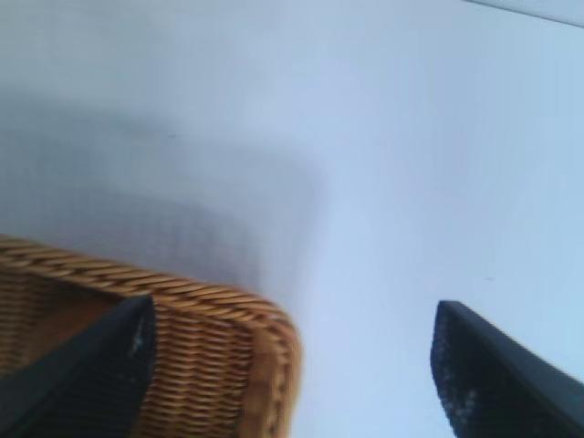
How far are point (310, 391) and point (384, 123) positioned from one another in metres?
0.202

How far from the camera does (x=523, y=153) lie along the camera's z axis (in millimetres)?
348

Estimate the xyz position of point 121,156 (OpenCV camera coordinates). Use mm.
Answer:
(-128, -39, 347)

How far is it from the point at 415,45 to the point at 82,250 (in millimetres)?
288

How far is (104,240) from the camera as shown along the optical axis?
1.126 ft

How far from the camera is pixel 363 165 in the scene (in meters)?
0.347

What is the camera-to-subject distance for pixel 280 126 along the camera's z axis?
0.349m

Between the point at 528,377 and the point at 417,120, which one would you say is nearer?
the point at 528,377

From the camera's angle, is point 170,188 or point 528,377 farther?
point 170,188

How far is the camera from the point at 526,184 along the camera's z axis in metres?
0.346

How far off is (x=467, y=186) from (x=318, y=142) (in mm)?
115

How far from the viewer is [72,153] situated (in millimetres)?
347

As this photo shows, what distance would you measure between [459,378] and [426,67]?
0.291 meters

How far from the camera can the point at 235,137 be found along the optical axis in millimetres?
348

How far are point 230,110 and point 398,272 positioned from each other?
0.564ft

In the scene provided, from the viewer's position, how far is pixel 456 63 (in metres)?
0.351

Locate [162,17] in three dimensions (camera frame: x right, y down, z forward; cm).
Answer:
(-9.9, -14.3, 35.4)

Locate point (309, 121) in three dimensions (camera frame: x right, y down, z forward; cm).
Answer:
(1.1, -6.5, 34.9)

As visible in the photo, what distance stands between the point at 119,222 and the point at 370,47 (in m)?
0.226

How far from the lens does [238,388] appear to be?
32.8 cm
